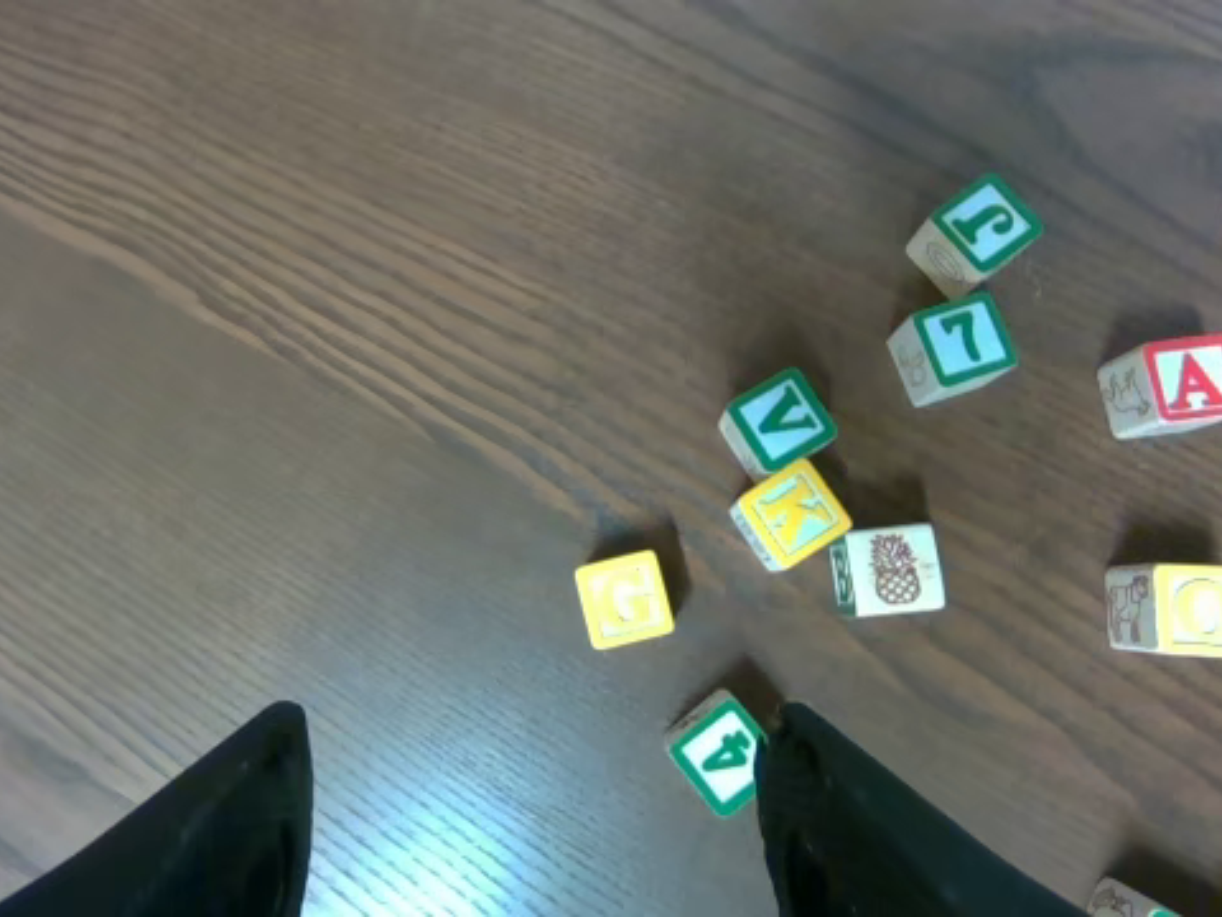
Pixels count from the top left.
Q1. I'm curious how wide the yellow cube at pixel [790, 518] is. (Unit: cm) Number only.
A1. 3.4

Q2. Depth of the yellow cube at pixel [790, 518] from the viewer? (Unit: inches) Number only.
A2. 11.6

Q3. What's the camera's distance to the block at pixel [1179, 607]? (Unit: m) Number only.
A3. 0.274

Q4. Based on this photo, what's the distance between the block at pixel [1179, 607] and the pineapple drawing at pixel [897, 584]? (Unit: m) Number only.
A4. 0.091

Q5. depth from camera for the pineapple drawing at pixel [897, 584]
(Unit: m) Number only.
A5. 0.286

